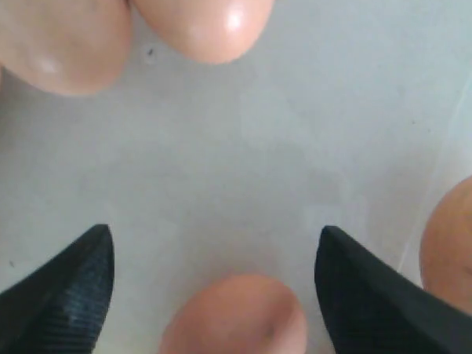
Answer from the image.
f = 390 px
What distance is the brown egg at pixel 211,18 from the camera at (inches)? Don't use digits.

four inches

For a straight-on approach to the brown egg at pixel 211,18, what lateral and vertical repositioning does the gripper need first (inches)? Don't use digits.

left: zero inches, up: three inches

